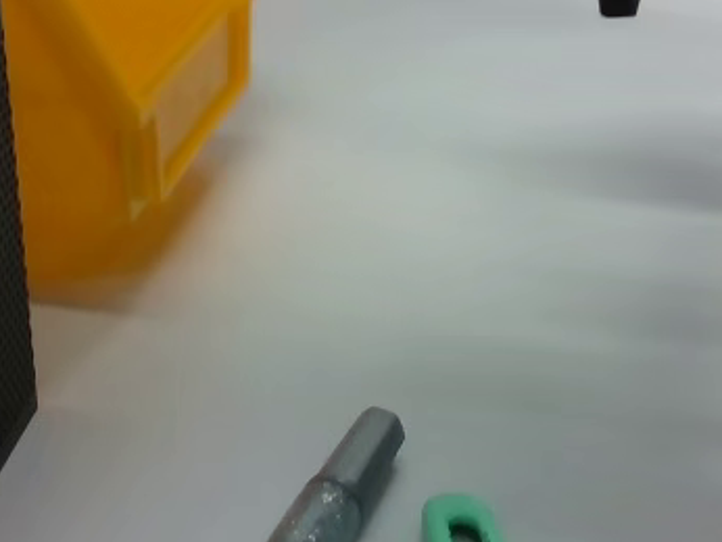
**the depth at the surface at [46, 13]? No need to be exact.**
0.32 m

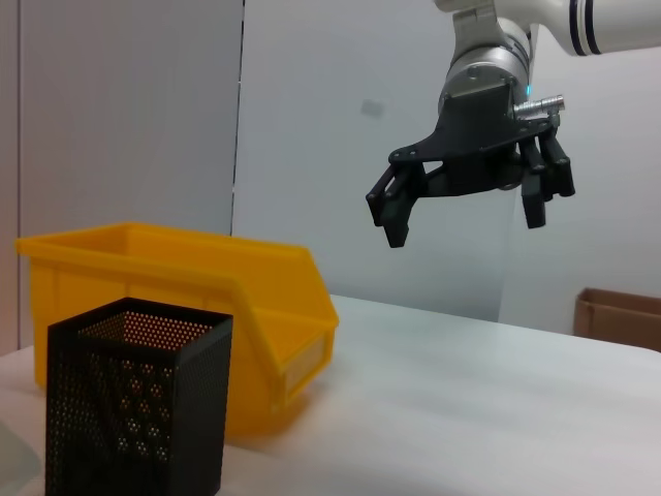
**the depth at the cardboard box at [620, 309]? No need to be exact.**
2.46 m

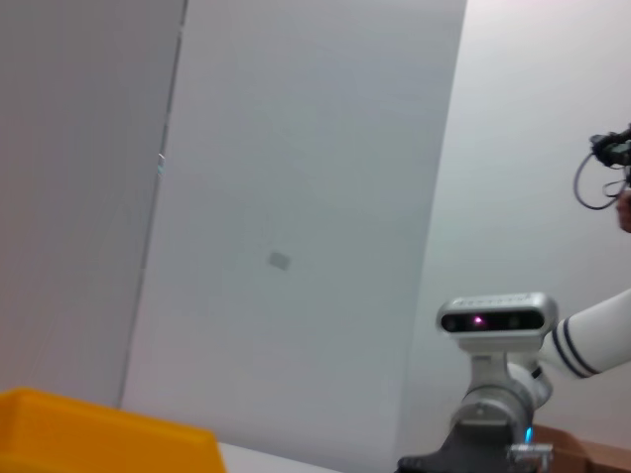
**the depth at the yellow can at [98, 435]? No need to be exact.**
0.50 m

